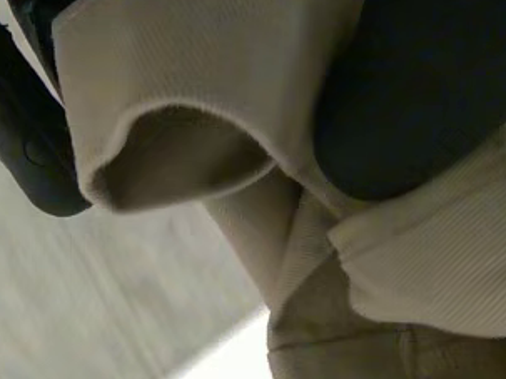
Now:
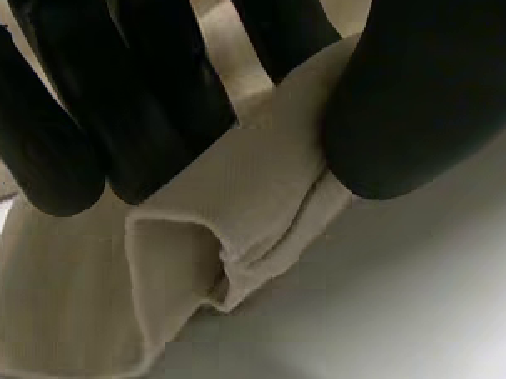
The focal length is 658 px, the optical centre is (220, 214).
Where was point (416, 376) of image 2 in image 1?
out of view
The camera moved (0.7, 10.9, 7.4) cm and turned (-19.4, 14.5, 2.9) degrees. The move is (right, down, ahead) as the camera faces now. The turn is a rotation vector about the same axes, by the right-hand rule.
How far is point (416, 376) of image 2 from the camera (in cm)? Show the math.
Match in image 1: out of view, so can't triangulate
Depth ≈ 19.2 cm
